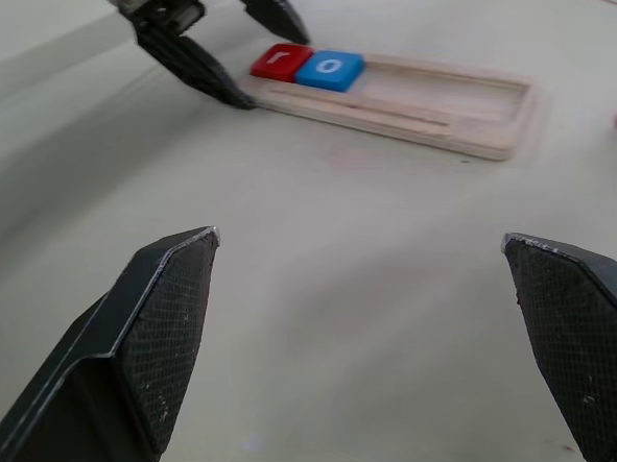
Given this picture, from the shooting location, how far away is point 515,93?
0.666ft

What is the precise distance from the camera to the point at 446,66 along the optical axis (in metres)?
0.226

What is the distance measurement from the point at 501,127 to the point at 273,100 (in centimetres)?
12.6

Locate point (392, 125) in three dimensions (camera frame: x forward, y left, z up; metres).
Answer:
(0.210, -0.043, 0.054)

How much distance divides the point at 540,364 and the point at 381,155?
0.132 m

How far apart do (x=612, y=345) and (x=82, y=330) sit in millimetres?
82

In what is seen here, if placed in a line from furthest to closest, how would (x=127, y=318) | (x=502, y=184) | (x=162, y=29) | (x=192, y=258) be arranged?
1. (x=162, y=29)
2. (x=502, y=184)
3. (x=192, y=258)
4. (x=127, y=318)

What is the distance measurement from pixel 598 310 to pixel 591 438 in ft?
0.070

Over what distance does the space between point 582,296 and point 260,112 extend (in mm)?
202

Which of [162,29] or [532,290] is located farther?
[162,29]

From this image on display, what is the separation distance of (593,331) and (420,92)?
0.179m

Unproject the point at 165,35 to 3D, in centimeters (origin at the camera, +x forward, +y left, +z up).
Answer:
(24.0, 8.4, 11.6)

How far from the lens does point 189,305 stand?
0.270 feet

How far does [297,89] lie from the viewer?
0.244m

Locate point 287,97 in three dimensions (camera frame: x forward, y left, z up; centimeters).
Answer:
(24.1, 1.2, 7.9)

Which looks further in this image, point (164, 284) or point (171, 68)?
point (171, 68)

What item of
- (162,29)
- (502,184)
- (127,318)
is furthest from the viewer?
(162,29)

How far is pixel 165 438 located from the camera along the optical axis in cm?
7.0

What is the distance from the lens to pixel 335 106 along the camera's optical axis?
0.228 metres

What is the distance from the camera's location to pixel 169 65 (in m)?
0.257

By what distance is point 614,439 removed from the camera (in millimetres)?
63

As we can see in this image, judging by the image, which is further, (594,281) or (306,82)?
(306,82)

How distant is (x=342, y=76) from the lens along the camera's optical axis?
0.237 m
